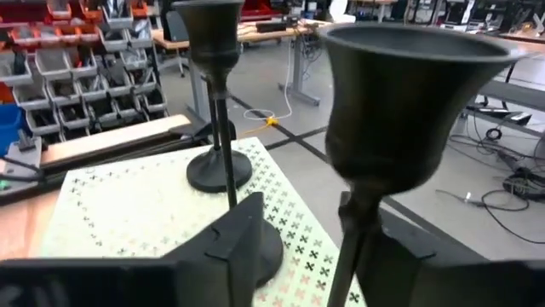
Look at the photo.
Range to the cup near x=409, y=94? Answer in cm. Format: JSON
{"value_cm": 6.0}
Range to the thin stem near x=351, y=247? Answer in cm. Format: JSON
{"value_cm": 8.7}
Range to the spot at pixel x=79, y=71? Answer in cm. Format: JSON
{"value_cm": 174.0}
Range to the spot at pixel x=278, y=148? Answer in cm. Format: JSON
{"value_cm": 225.0}
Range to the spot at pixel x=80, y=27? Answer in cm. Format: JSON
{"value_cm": 168.9}
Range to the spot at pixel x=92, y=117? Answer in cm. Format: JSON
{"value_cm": 189.6}
